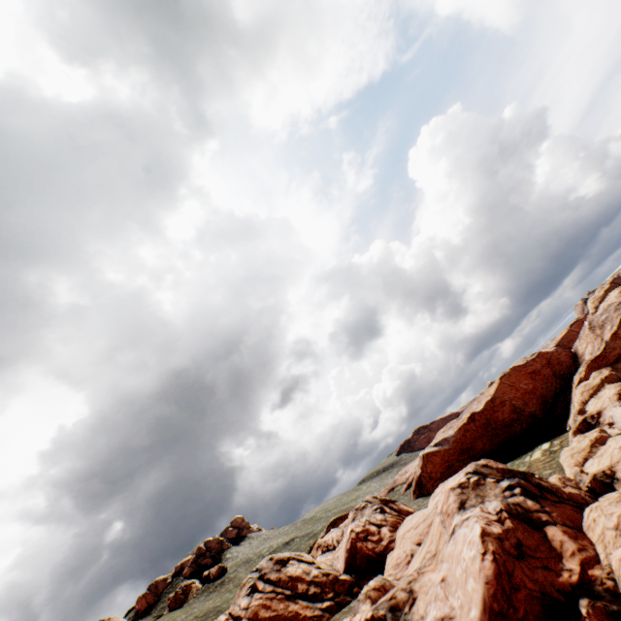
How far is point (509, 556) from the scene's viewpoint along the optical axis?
16156mm

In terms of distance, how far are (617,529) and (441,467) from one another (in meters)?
40.2

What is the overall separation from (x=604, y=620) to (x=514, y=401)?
4588cm

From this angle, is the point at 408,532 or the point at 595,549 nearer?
the point at 595,549

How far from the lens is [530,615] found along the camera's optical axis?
14.6 meters

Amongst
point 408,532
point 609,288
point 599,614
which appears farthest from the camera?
point 609,288

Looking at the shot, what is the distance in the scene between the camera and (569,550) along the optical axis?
648 inches

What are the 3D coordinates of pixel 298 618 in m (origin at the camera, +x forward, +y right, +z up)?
(29.75, -1.16, -29.52)

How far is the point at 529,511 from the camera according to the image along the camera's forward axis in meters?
19.3

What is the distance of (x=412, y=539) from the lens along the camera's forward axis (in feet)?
106

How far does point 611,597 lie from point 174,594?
81.0 meters

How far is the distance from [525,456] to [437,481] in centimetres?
1513

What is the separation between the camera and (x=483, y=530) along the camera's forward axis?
1758 cm

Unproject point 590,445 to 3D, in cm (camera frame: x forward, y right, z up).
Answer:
(2905, 2619, -1266)

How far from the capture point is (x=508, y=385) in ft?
180

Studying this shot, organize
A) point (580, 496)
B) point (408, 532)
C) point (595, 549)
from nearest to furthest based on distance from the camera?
point (595, 549) → point (580, 496) → point (408, 532)

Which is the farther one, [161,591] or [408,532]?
[161,591]

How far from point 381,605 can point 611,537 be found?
596 inches

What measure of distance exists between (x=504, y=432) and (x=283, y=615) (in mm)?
43452

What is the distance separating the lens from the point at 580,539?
55.8 ft

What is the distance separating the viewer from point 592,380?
39250mm

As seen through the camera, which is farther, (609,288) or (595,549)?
(609,288)

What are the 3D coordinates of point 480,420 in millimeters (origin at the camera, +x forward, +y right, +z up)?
(53594, 29393, -19009)
